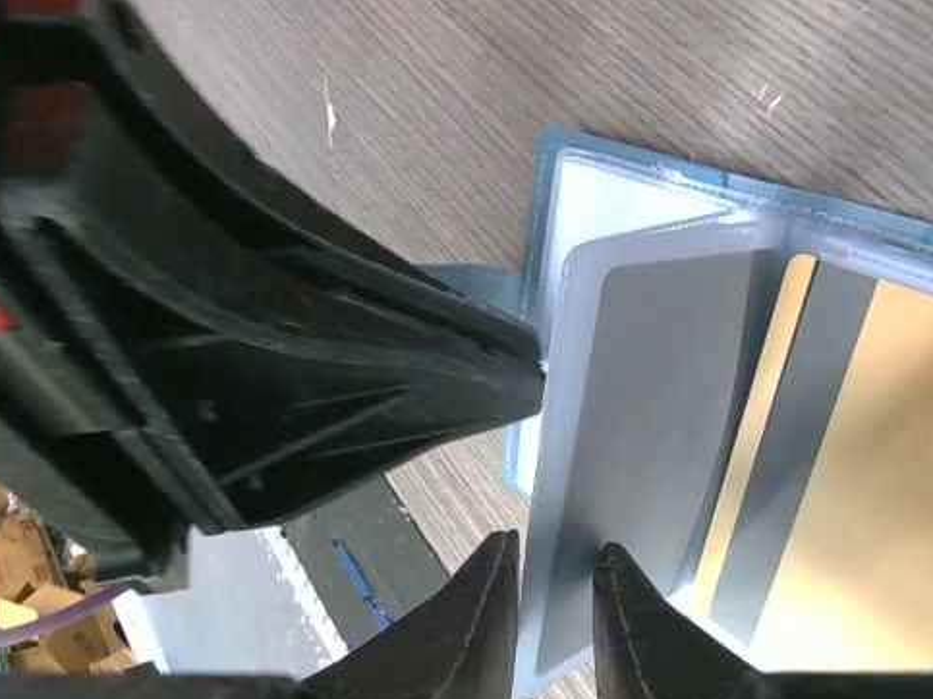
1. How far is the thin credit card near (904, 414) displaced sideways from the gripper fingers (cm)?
6.2 cm to the right
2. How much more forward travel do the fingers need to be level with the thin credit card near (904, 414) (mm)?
9 mm
